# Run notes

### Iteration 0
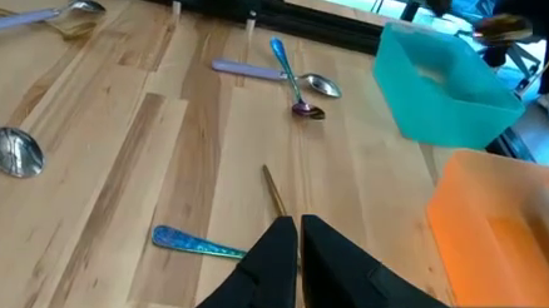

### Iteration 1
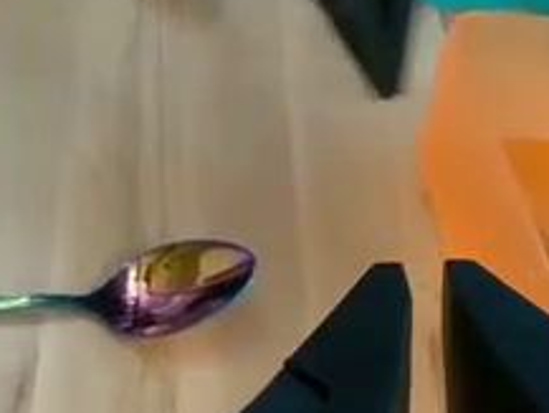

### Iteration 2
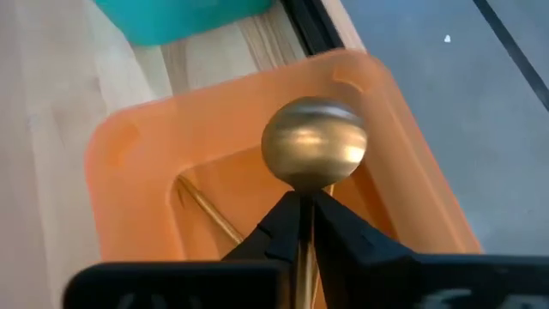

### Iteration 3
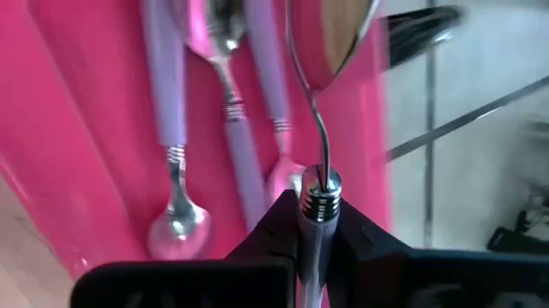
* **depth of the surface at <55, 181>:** 5 inches.
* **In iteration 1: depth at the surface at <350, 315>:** 3 inches.
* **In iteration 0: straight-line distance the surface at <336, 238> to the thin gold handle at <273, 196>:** 11 inches.
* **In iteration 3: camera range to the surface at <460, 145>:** 78 inches.
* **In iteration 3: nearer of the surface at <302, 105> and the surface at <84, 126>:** The surface at <84, 126>.
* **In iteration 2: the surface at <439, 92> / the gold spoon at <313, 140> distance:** 34 inches.
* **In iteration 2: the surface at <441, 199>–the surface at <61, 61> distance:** 9 inches.
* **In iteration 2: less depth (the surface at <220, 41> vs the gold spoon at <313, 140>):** The gold spoon at <313, 140>.
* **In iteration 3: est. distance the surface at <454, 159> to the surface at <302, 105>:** 87 inches.
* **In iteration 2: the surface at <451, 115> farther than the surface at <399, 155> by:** 26 inches.
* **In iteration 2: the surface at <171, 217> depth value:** 6 inches.
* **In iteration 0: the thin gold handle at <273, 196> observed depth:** 14 inches.
